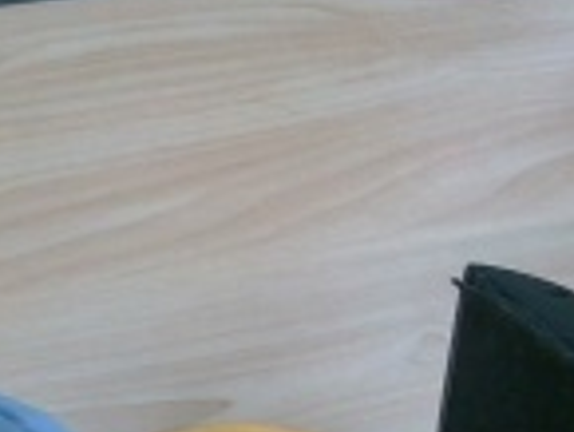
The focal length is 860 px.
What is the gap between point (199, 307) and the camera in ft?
0.959

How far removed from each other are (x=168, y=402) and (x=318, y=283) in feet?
0.233

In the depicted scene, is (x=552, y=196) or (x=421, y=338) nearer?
(x=421, y=338)

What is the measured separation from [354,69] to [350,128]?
0.110ft

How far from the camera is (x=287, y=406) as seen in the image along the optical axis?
0.277 meters

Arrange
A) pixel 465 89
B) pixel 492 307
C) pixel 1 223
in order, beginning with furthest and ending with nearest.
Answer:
pixel 465 89
pixel 1 223
pixel 492 307

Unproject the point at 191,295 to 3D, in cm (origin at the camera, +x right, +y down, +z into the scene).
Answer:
(-3.3, 2.7, 29.5)

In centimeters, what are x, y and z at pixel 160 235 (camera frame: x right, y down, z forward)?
(-4.6, 0.7, 30.6)

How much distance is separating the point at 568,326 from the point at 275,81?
0.927ft

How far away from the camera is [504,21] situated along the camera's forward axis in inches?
16.12

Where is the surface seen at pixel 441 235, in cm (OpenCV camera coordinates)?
(5.4, 0.8, 33.1)

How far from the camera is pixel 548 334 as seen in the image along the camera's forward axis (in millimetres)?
89

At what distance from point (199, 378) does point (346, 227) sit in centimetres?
8.4

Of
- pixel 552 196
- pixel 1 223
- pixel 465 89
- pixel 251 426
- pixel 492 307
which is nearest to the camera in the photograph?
pixel 492 307

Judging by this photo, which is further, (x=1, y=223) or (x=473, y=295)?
(x=1, y=223)

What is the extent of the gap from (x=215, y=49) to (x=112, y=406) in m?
0.167

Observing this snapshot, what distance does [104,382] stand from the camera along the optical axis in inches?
10.56

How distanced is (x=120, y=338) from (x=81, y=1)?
16.6 cm

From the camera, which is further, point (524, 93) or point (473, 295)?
point (524, 93)

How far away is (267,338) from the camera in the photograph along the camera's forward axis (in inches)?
11.42

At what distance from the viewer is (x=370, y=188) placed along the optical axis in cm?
33.8

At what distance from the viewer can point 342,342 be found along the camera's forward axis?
295 millimetres

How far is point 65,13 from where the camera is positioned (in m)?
0.365
